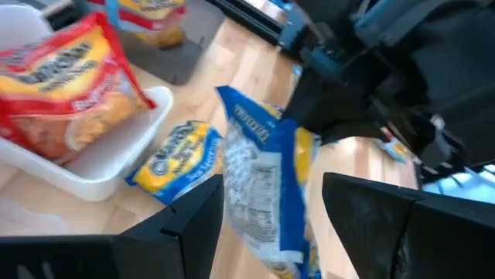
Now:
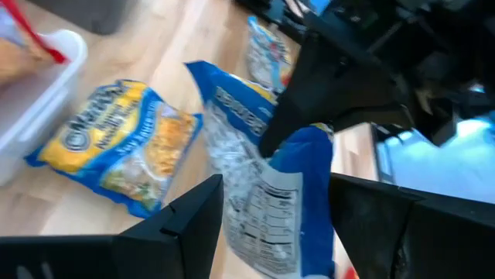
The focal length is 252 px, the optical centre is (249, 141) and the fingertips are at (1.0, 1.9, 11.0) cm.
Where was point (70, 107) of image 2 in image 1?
[158, 143]
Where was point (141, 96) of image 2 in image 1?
[206, 134]
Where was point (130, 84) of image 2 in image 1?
[198, 124]
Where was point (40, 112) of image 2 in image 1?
[138, 146]
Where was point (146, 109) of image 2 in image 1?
[209, 144]
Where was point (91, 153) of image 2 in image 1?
[169, 178]
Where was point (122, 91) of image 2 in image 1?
[193, 130]
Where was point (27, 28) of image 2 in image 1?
[135, 85]
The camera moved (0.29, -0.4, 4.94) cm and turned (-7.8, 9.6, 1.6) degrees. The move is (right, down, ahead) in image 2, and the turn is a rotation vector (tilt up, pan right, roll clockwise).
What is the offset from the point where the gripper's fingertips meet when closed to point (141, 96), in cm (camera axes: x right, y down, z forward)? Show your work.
In image 1: (206, 134)
Lens distortion: small, but there's too little parallax to triangulate reliably
Estimated depth: about 28.0 cm
Right of the camera: about -12.2 cm
Down from the camera: about -5.1 cm
Offset = (right, down, depth) - fingertips = (-12.2, -5.1, 28.0) - (1.0, 1.9, 11.0) = (-13.2, -7.0, 17.0) cm
Would the fingertips close on that exact spot? no
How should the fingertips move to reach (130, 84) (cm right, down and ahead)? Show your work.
In image 1: (198, 124)
Lens distortion: small
Without the rotation = (198, 124) rotated by (7.8, -9.6, -1.6) degrees = (150, 89)
Parallax in x = 150 - 130 = 20 px
Pixels from centre = 150 - 249 = -99 px
Depth = (focal length * move right - pixels from centre * move ahead) / parallax = (252 * 0.29 - (-99) * 4.94) / 20 = (73.08 - (-489.06)) / 20 = 562.14 / 20 = 28.1 cm
Right of the camera: about -13.5 cm
Down from the camera: about -6.4 cm
Offset = (right, down, depth) - fingertips = (-13.5, -6.4, 28.1) - (1.0, 1.9, 11.0) = (-14.5, -8.3, 17.1) cm
Would the fingertips close on that exact spot? no
